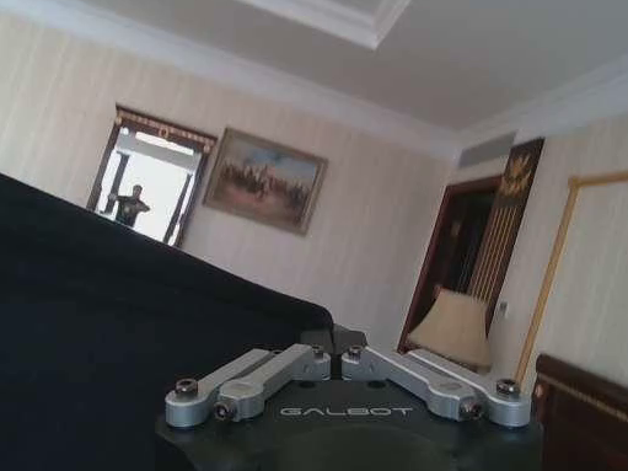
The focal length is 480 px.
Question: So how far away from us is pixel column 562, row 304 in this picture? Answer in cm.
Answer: Roughly 209.5 cm.

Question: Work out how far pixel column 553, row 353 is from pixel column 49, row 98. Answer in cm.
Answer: Roughly 354.4 cm.

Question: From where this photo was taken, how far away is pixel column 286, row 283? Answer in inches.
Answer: Roughly 144.0 in.

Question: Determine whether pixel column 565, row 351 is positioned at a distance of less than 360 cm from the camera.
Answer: Yes.

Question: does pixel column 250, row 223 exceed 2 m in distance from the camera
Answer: Yes.

